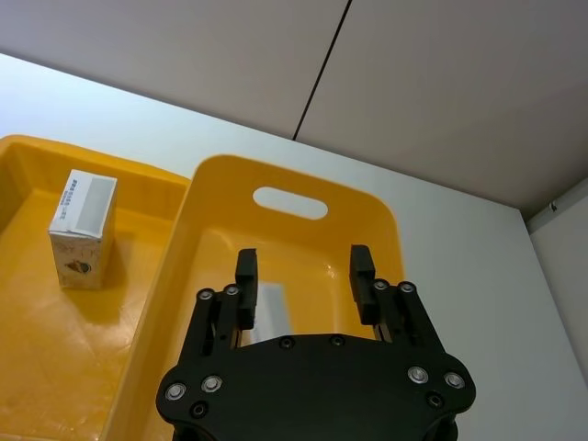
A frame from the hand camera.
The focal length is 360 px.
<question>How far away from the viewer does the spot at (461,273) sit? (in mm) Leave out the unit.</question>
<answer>522</answer>
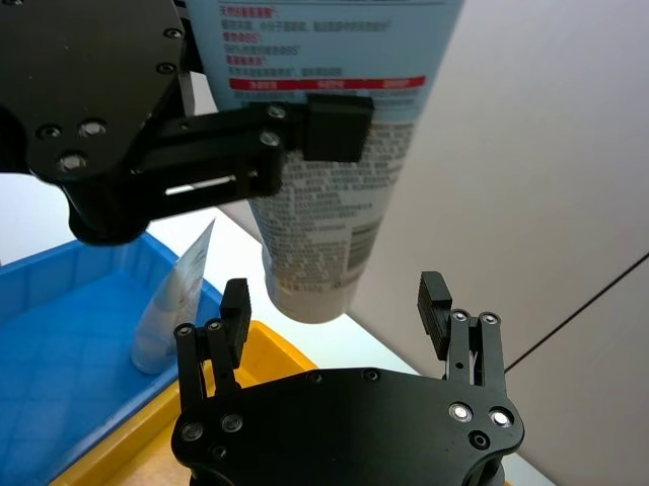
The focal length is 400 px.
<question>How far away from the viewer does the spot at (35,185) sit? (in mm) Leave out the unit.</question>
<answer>493</answer>
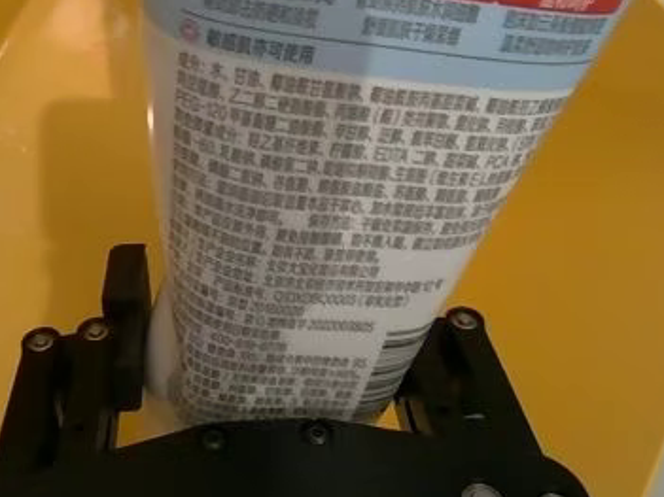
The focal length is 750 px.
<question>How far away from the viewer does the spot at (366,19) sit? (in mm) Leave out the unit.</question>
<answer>77</answer>
